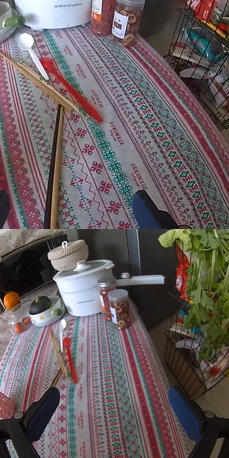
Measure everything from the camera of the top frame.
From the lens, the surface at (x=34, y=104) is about 11.0in away.
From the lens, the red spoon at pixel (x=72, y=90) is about 12.1in away.
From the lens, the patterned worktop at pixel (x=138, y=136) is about 11.0in away.
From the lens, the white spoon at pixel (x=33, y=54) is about 13.1in away.
